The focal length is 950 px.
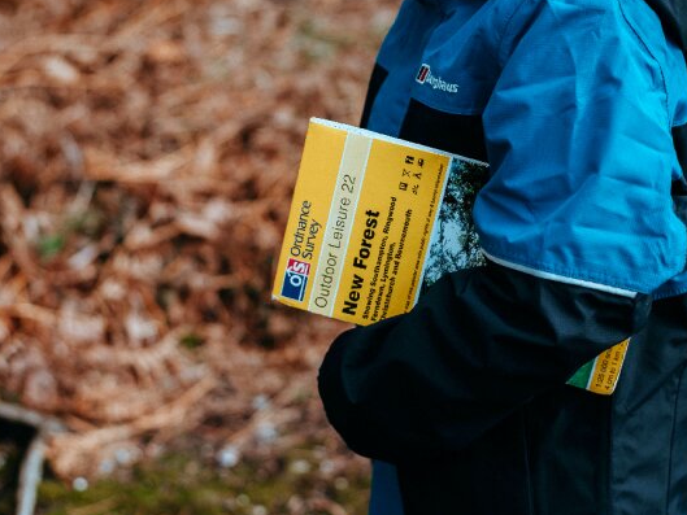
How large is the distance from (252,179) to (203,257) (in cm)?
45

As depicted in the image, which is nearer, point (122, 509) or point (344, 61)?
point (122, 509)

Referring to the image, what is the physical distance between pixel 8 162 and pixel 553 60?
3.32m

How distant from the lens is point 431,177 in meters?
1.54

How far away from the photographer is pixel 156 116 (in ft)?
15.1

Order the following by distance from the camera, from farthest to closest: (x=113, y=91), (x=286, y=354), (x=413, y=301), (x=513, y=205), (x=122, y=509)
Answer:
(x=113, y=91) → (x=286, y=354) → (x=122, y=509) → (x=413, y=301) → (x=513, y=205)

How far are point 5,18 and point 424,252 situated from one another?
174 inches

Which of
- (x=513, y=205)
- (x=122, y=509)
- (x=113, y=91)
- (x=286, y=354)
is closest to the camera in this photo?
(x=513, y=205)

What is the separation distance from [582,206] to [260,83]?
3708 mm

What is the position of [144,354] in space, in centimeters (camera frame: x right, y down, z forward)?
(-79, 38, 376)

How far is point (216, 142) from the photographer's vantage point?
4441 millimetres

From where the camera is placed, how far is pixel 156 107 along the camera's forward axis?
4689mm

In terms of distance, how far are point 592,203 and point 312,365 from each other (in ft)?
8.58

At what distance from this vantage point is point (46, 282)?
386 cm

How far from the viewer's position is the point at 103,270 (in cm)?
393

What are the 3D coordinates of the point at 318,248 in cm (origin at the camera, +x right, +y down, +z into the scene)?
(-4, -2, 158)

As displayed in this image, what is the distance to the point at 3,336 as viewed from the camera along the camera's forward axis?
367 centimetres

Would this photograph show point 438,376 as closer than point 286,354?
Yes

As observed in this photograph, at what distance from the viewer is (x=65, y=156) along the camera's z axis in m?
4.25

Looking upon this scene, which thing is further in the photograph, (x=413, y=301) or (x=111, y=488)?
(x=111, y=488)

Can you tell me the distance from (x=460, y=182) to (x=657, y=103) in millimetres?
333

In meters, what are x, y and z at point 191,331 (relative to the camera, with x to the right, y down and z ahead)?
(-0.63, 0.31, 3.95)

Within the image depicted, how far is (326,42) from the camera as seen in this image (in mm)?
5088
